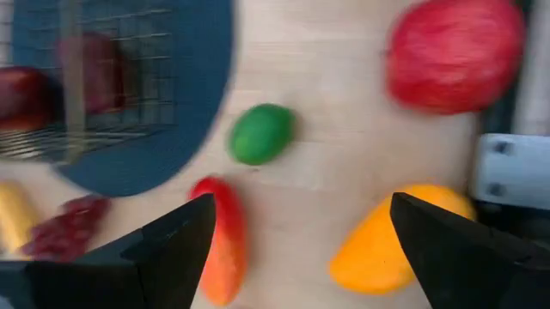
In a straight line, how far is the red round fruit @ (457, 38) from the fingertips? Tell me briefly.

The red round fruit @ (457, 38) sits 13.3 centimeters from the gripper's fingertips.

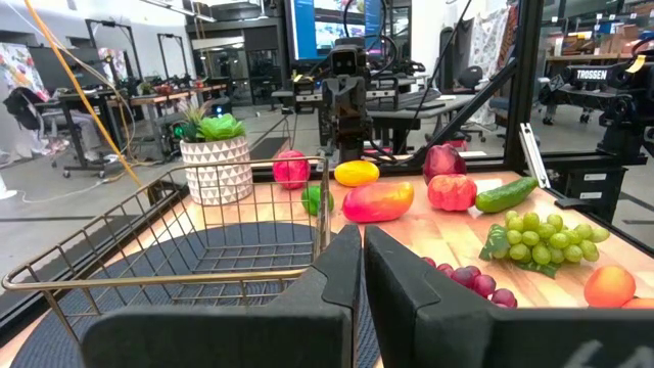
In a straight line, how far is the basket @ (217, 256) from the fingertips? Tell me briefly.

The basket @ (217, 256) sits 40.3 centimeters from the gripper's fingertips.

